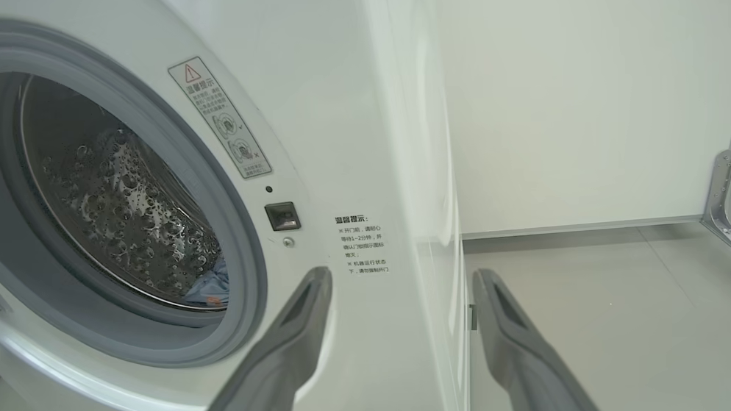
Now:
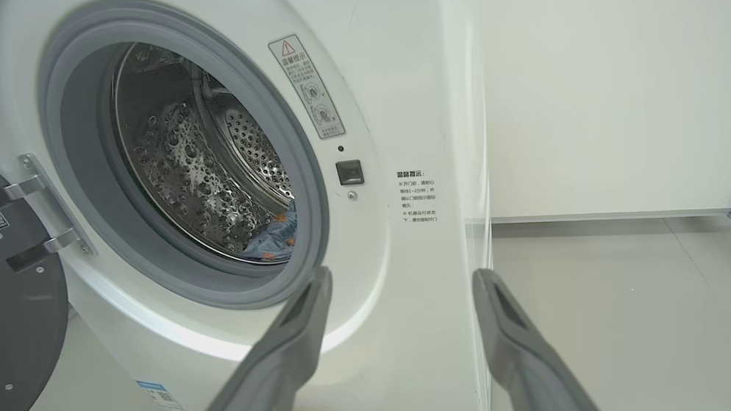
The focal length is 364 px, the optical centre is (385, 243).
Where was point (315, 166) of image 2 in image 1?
[241, 209]
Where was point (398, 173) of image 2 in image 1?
[338, 219]
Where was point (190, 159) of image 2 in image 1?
[130, 191]
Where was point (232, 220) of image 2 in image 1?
[180, 255]
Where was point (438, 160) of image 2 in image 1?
[384, 201]
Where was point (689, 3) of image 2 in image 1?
[651, 9]
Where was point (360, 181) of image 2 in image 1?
[296, 225]
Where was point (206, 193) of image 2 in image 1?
[149, 226]
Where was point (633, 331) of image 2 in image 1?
[615, 350]
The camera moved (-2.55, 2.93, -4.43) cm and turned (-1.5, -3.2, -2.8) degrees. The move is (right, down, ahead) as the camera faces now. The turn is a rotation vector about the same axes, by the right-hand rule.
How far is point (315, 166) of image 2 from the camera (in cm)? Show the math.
Match in image 1: (241, 209)
Lens distortion: small
Corrected for the turn = (241, 209) rotated by (1.5, 3.2, 2.8) degrees = (266, 194)
Shift in x = 266 - 315 = -49 px
Pixels from centre = 266 - 385 = -119 px
Depth = (focal length × move right - pixels from centre × move ahead) / shift = (364 × (-2.55) - (-119) × (-4.43)) / (-49) = (-928.2 - 527.17) / (-49) = -1455.37 / (-49) = 29.7 cm
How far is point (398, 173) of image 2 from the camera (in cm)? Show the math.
Match in image 1: (338, 219)
Lens distortion: small
Corrected for the turn = (338, 219) rotated by (1.5, 3.2, 2.8) degrees = (360, 208)
Shift in x = 360 - 398 = -38 px
Pixels from centre = 360 - 385 = -25 px
Depth = (focal length × move right - pixels from centre × move ahead) / shift = (364 × (-2.55) - (-25) × (-4.43)) / (-38) = (-928.2 - 110.75) / (-38) = -1038.95 / (-38) = 27.3 cm
